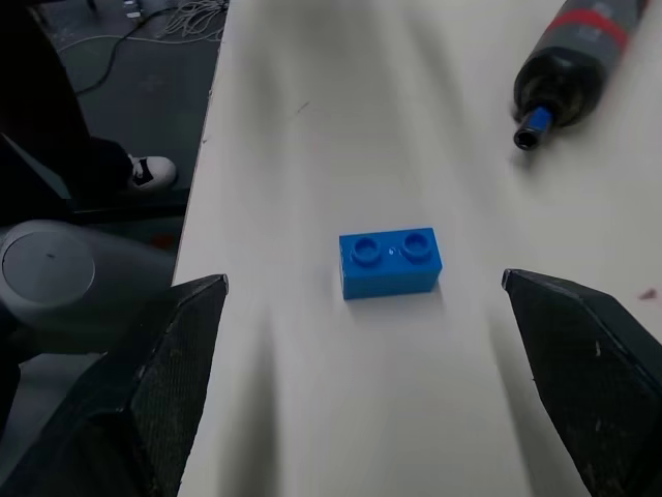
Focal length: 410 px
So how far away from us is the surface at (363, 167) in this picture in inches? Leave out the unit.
7.4

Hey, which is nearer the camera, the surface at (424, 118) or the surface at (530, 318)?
surface at (530, 318)

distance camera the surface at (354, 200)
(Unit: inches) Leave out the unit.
7.0

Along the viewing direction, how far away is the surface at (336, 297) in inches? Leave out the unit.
6.2

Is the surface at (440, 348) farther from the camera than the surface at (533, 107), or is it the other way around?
surface at (533, 107)

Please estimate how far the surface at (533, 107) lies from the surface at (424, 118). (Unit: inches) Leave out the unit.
1.9

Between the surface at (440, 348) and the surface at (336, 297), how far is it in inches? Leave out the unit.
1.7

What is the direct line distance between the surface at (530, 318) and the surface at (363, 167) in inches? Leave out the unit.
4.5

